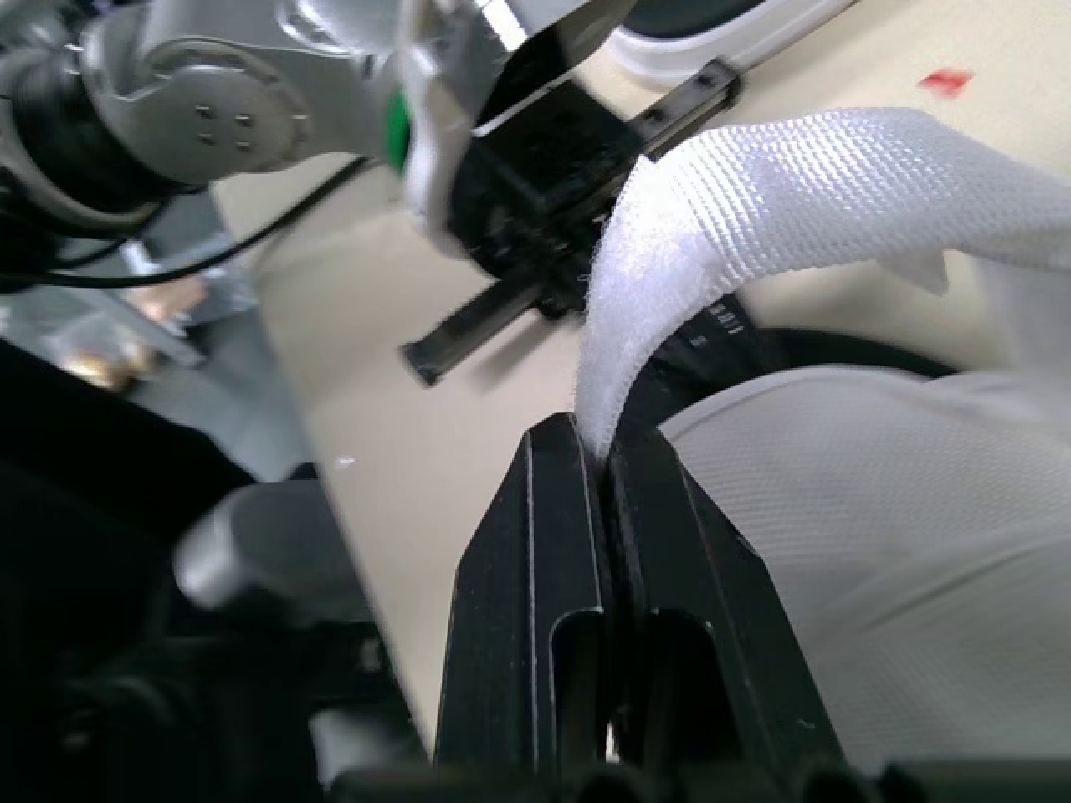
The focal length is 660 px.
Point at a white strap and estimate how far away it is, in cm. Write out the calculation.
Pixel: (752, 184)
Edge pixels: (585, 321), (1006, 156)
Size in the image = √((1006 − 585)² + (321 − 156)²) = 452 px
Actual size ≈ 5.5 cm
Depth = focal length × actual size ÷ size in the image = 660 × 5.5 ÷ 452 = 8.0 cm
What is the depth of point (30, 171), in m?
0.231
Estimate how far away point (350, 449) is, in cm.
24.9
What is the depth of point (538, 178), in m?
0.166
